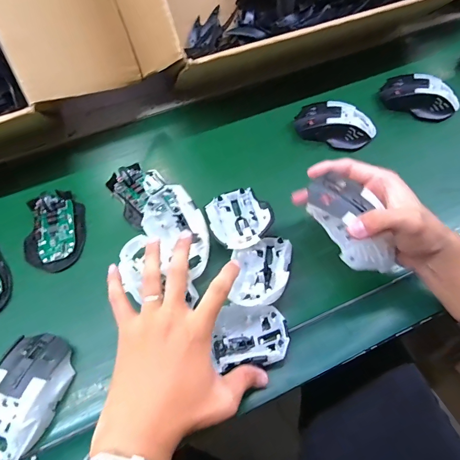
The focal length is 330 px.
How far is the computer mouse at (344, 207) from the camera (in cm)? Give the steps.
Edge pixels: (322, 175), (390, 271)
True size ≈ 11.6 cm
Size in pixels = √((390 − 322)² + (271 − 175)²) = 118 px
Distance from the camera = focal length × true size / size in pixels = 330 × 11.6 / 118 = 32.4 cm
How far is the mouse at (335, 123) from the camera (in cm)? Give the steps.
Edge pixels: (298, 113), (375, 137)
True size ≈ 12.1 cm
Size in pixels = √((375 − 298)² + (137 − 113)²) = 81 px
Distance from the camera = focal length × true size / size in pixels = 330 × 12.1 / 81 = 49.3 cm
